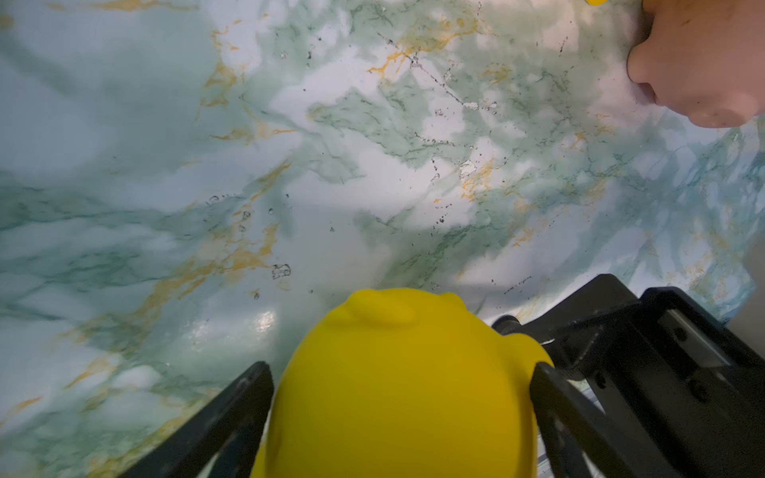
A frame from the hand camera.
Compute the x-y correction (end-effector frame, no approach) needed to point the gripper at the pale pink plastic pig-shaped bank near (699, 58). right 20 centimeters / up 10 centimeters
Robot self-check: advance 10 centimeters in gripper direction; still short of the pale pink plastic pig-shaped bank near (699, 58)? yes
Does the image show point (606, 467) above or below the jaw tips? below
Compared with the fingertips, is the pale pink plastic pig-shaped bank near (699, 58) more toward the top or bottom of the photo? top
